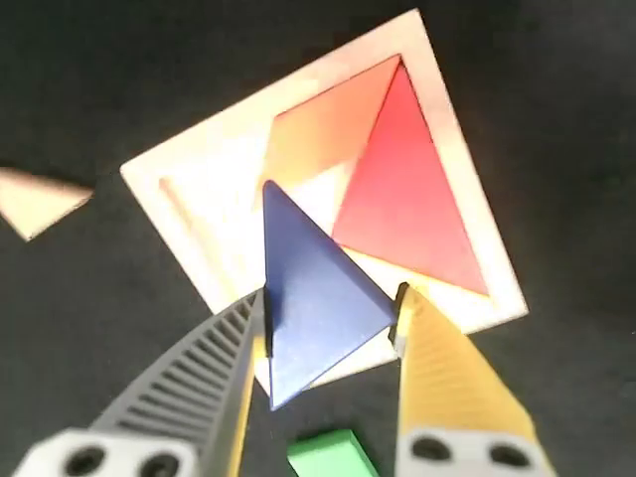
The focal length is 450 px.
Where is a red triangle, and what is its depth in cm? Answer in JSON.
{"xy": [407, 198], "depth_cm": 17.2}
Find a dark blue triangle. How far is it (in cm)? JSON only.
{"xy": [313, 298], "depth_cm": 12.1}
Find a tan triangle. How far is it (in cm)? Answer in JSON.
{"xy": [36, 198], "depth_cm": 18.7}
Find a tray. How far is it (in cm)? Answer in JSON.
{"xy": [268, 107], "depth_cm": 16.4}
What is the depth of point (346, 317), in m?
0.120
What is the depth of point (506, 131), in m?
0.163
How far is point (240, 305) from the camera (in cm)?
11.9
